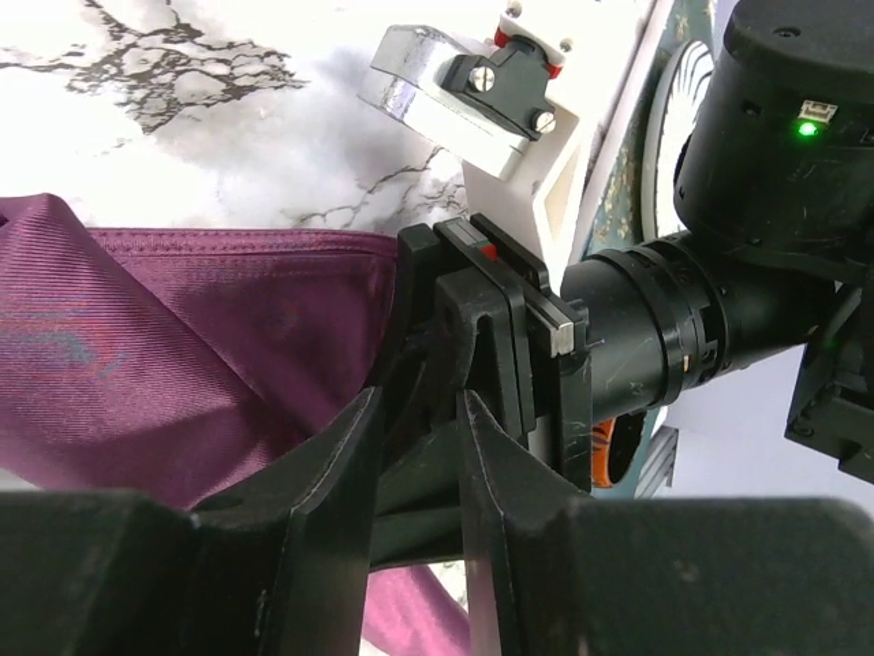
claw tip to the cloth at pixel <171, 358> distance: 7.2 centimetres.
